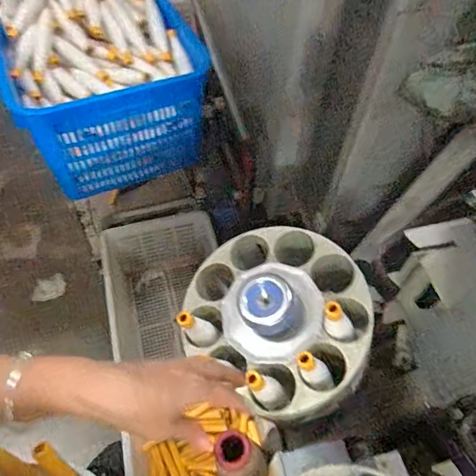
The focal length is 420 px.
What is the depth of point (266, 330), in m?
0.498
